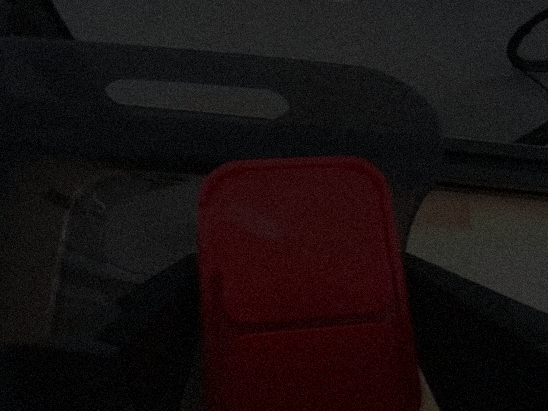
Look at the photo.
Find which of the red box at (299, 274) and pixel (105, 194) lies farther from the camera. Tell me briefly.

It's pixel (105, 194).

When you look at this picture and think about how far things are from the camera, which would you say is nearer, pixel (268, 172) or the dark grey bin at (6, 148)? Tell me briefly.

Going with pixel (268, 172).

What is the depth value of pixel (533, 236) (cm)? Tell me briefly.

Looks like 18cm.

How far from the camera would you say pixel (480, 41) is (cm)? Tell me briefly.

Roughly 126cm.

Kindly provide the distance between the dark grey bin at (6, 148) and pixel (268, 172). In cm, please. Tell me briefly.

It comes to 13cm.

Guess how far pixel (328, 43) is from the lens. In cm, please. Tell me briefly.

It's about 119cm away.

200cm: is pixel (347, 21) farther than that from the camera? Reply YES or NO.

NO

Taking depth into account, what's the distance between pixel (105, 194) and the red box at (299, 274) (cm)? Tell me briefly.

11cm

